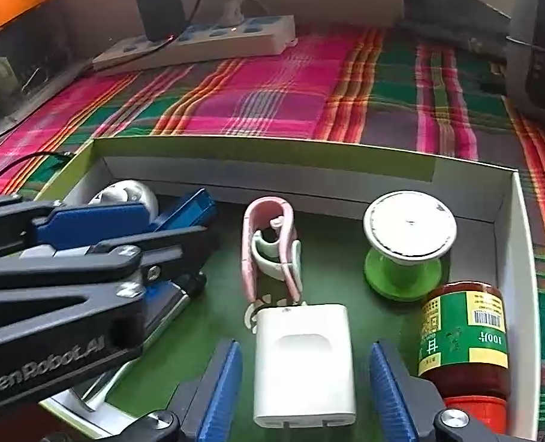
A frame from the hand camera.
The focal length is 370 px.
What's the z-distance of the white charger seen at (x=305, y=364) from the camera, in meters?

The camera is 0.110 m from the white charger seen at (x=305, y=364).

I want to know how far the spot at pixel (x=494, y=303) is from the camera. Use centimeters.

About 10.3 cm.

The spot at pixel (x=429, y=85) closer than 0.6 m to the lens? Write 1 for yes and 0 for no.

1

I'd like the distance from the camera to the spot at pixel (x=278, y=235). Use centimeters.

Around 15.8 cm.

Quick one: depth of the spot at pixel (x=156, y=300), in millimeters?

149 mm, roughly.

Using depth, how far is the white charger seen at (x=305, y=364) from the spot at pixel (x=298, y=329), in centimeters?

Just about 1.3 cm.

